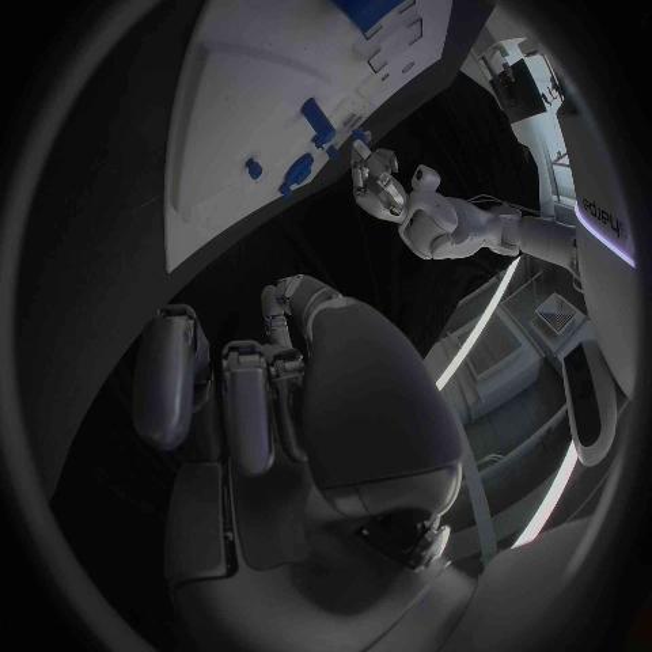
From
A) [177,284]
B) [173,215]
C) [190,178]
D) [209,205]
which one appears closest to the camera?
[190,178]

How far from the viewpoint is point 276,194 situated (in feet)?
1.037

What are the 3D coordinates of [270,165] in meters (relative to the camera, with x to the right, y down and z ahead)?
(-0.060, -0.157, 0.187)

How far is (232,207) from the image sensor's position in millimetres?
212

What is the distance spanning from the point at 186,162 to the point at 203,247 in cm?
19.1

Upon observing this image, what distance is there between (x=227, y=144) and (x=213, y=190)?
42mm

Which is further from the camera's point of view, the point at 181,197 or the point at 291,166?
the point at 291,166

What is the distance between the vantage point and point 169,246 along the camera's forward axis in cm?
14.6

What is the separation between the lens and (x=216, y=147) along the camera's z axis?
0.296ft

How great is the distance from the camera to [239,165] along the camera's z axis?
0.429ft

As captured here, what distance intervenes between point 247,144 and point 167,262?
0.464 feet

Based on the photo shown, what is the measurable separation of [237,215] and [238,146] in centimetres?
15.3

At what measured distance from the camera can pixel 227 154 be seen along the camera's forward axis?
10.5cm

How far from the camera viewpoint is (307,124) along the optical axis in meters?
0.158

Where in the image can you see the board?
[260,82]

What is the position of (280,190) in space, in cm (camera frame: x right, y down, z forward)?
(-7.3, -19.8, 29.8)

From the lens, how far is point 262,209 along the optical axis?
0.342 meters

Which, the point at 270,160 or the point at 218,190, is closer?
the point at 218,190
